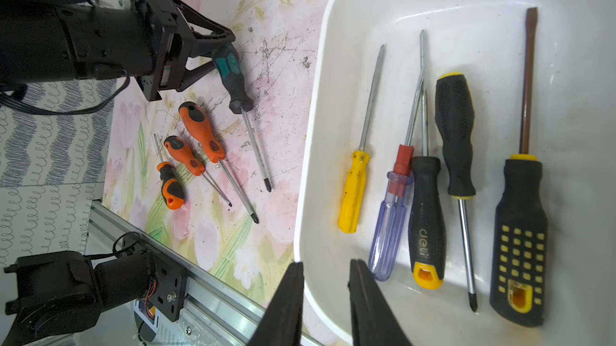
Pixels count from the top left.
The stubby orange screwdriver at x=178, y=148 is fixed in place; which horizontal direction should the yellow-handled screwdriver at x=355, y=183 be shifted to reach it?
left
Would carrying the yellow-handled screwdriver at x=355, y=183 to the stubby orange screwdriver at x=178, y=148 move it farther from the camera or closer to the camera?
farther
